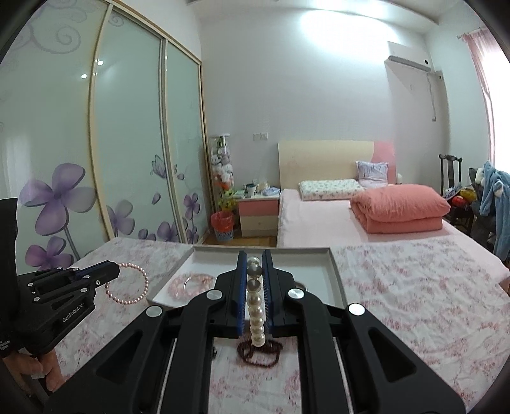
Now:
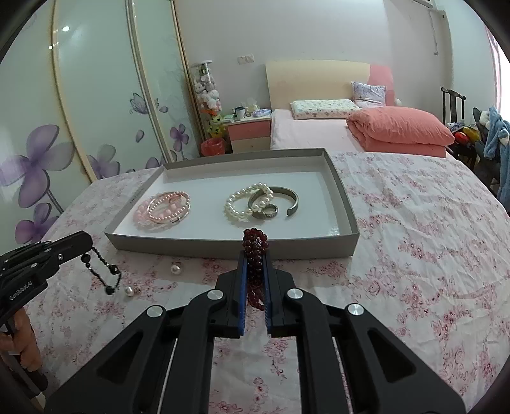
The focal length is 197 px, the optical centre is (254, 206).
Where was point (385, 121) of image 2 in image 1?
[385, 203]
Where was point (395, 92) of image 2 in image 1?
[396, 167]
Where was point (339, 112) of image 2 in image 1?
[344, 193]
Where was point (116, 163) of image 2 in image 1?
[132, 220]
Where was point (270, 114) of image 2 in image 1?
[279, 193]
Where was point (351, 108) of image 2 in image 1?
[355, 189]
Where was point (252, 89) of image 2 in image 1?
[264, 167]
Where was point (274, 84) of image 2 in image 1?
[284, 164]
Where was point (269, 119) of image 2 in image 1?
[278, 199]
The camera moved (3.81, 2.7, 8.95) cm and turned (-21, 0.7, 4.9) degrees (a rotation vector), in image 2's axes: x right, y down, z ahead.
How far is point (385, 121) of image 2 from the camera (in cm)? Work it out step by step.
Same point in image 1: (385, 203)
Lens distortion: too large to triangulate
Depth by eye ≈ 86.1 cm
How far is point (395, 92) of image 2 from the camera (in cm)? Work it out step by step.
Same point in image 1: (396, 167)
Lens distortion: too large to triangulate
Depth by eye ≈ 159.8 cm
